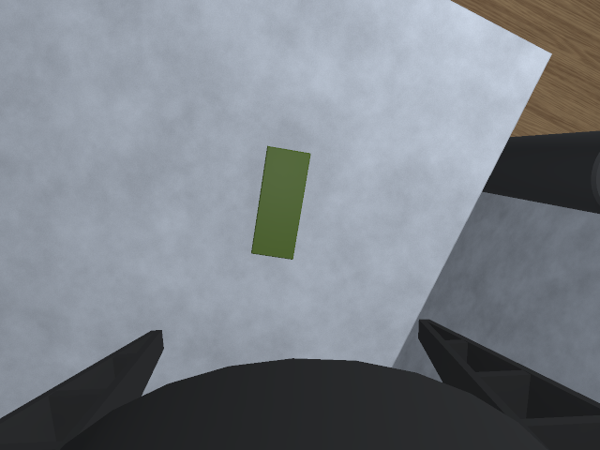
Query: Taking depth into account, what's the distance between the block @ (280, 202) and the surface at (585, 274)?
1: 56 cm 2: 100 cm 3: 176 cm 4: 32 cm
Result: 1: 56 cm
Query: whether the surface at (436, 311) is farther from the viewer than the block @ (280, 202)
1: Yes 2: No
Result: 1: Yes
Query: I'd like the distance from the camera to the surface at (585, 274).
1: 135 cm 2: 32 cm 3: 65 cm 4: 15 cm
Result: 3: 65 cm
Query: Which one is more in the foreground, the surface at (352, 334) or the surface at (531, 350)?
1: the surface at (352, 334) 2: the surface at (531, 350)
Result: 1: the surface at (352, 334)
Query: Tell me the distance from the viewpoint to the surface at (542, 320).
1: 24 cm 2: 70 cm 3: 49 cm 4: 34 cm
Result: 2: 70 cm
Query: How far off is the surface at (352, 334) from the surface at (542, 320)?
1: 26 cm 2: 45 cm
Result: 2: 45 cm
